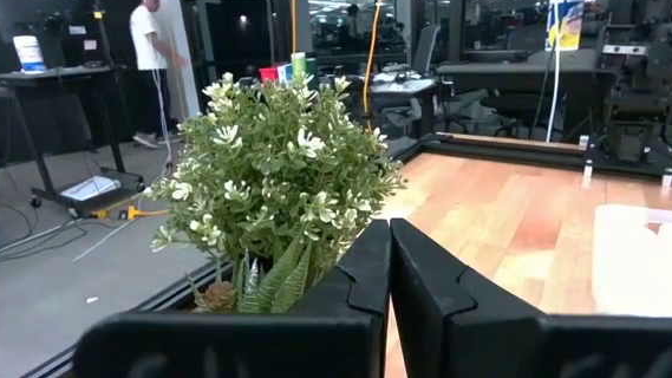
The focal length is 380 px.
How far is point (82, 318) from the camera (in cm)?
160.1
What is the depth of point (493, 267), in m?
0.418
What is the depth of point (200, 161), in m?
0.264
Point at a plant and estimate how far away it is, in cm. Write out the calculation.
Position in the image: (274, 191)
Edges: (206, 251), (345, 90)
Apparent span = √((345 - 206)² + (251 - 90)²) = 213 px
Actual span ≈ 15.0 cm
Distance from the camera = focal length × actual span / apparent span = 380 × 15.0 / 213 = 26.8 cm
